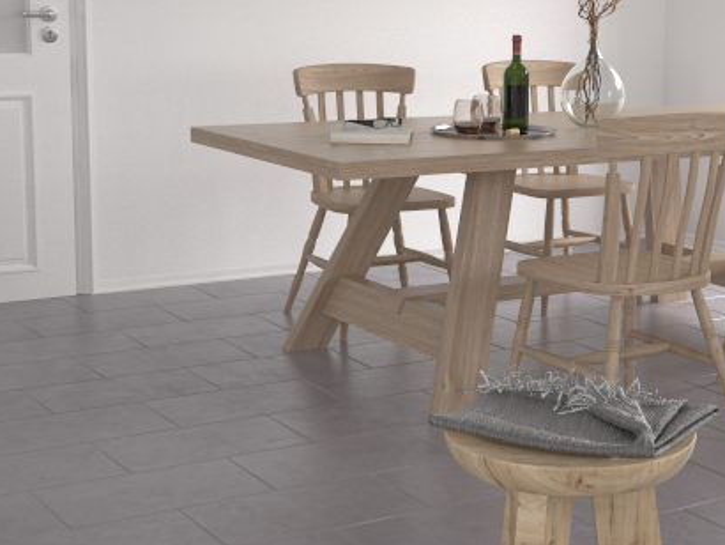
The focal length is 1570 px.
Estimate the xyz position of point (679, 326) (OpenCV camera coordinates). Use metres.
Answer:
(1.13, 0.19, 5.54)

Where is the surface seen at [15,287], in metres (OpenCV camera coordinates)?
(-1.27, 0.05, 5.99)

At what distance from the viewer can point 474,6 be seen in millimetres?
6710

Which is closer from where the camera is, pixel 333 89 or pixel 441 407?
pixel 441 407

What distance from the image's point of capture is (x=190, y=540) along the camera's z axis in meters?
3.53

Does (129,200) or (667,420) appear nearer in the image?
(667,420)

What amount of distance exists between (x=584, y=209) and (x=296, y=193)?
147cm

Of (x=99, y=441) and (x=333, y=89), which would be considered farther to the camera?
(x=333, y=89)

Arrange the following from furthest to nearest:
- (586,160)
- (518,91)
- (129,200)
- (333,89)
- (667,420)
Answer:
(129,200) → (333,89) → (518,91) → (586,160) → (667,420)

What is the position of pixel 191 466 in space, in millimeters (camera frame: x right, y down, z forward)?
(-424, 487, 4047)

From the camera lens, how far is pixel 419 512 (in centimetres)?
368

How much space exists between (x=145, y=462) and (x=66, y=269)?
6.98 feet

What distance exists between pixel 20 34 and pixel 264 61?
955 millimetres

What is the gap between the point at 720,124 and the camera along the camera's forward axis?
3955mm

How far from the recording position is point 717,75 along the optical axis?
6916mm

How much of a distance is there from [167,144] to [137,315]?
771 millimetres

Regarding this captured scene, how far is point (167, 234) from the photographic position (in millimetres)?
6230

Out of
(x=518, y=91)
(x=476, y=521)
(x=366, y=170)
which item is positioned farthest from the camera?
(x=518, y=91)

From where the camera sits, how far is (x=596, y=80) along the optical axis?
4930 mm

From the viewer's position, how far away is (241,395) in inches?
185

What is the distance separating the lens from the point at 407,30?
6.58 metres

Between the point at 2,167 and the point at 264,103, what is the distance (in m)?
1.05

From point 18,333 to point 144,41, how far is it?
126cm
